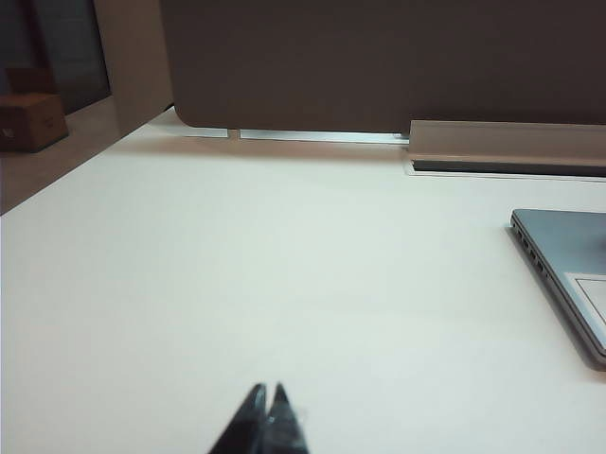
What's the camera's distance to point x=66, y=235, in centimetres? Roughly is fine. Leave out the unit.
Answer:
48
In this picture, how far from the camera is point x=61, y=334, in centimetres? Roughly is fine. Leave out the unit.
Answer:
34
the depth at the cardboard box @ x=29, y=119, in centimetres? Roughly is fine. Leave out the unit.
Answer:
284
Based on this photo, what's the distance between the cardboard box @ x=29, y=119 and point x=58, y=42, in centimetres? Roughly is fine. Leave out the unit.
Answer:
111
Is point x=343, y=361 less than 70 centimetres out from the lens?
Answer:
Yes.
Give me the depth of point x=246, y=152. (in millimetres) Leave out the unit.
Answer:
739
